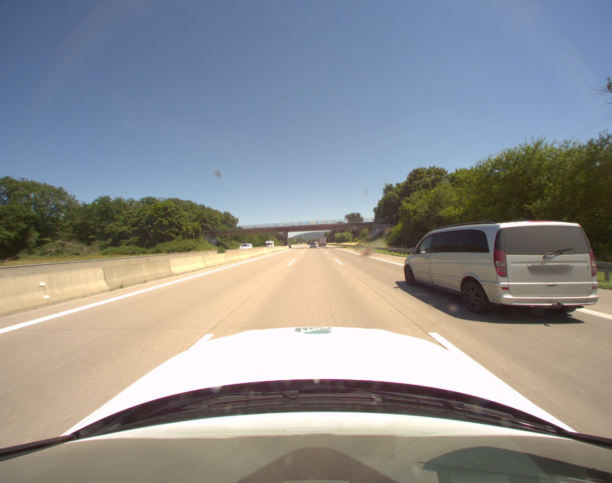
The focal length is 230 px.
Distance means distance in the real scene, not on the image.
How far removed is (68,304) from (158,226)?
6802 cm

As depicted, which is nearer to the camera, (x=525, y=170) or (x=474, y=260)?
(x=474, y=260)

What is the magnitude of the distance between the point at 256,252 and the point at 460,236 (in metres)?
25.4

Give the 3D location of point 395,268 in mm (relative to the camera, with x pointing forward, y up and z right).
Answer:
(12844, -1565, 4754)

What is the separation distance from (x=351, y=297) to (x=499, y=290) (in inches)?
123

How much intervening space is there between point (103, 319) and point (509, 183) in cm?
2170

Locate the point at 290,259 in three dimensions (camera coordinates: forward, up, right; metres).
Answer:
(20.91, -1.78, -1.84)

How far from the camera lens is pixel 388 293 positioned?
6732mm

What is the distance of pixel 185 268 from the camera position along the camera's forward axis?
12542 millimetres

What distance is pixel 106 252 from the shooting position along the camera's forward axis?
62908 millimetres

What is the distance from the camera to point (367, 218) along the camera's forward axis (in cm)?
6038

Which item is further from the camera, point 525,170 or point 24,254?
point 24,254

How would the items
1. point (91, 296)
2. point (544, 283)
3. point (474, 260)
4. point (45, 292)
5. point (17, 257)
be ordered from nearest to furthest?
point (544, 283) < point (474, 260) < point (45, 292) < point (91, 296) < point (17, 257)

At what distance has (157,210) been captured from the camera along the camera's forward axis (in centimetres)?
6421

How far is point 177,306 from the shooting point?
568 centimetres

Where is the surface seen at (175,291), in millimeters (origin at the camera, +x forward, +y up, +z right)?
(7549, -1667, -4445)

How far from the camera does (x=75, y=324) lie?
445 cm

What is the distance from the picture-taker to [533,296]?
3.51 meters

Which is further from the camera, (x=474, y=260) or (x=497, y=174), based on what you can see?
(x=497, y=174)

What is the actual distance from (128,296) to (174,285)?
1.82 m

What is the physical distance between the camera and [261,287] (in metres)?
7.93

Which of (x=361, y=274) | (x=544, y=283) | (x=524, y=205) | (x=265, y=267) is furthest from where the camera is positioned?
(x=524, y=205)

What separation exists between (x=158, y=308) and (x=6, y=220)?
270ft
